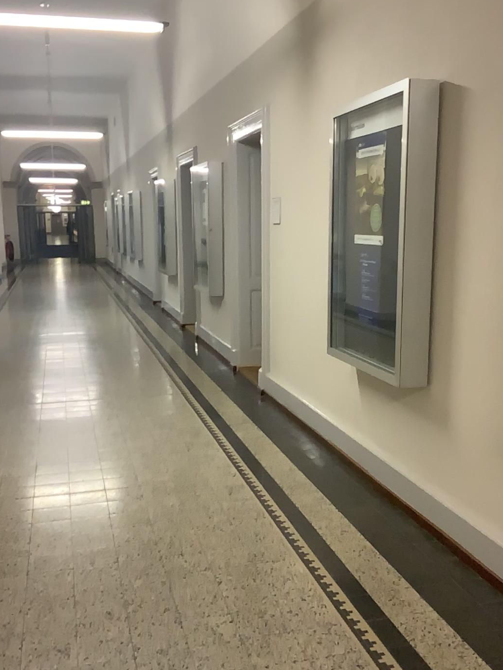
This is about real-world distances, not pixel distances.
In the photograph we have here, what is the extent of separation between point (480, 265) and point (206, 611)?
1.88 m

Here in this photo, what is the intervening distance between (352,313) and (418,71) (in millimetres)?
1409

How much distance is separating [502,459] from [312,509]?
1.17 meters

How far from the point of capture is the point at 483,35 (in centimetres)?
327

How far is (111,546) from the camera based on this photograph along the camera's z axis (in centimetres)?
371

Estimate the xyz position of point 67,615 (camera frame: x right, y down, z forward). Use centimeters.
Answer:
(-73, 111, 307)

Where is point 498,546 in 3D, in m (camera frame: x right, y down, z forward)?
(1.05, 0.90, 3.27)

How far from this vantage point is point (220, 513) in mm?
4124

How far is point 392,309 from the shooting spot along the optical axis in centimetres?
407

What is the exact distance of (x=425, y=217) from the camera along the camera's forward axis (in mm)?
3748

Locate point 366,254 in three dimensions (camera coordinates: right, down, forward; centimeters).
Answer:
(65, -46, 438)

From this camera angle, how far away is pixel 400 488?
4273 mm

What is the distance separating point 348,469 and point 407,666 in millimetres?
2222

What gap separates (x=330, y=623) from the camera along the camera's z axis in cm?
300

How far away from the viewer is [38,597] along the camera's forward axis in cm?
322

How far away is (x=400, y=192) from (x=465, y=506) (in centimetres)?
158

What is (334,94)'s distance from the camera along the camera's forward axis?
4850 millimetres
